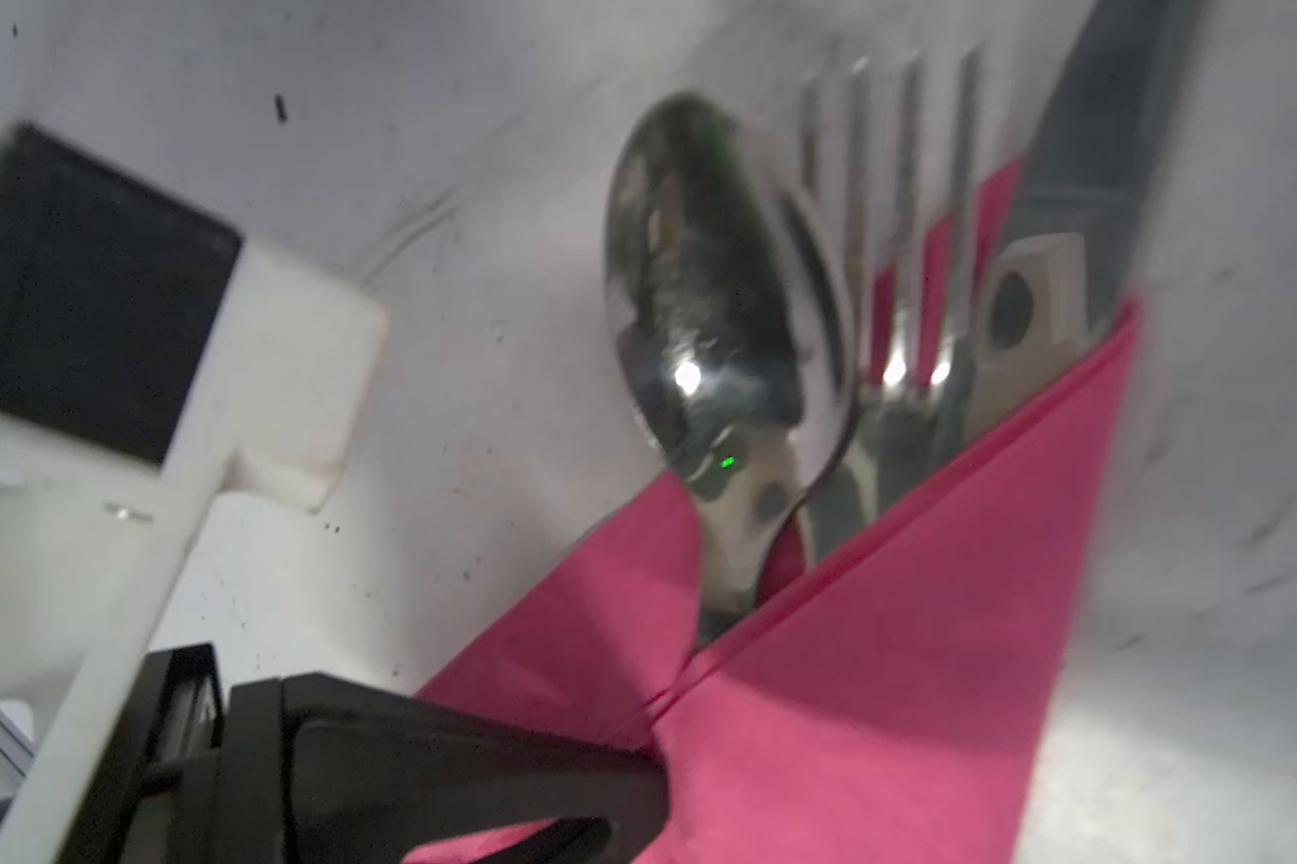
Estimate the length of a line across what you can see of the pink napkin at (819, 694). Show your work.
Actual size ≈ 10.5 cm
Edge pixels: (503, 617), (1035, 748)
Apparent size = √((1035 − 503)² + (748 − 617)²) = 548 px
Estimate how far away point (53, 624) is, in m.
0.09
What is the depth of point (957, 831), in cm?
11.1
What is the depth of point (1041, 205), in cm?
9.3
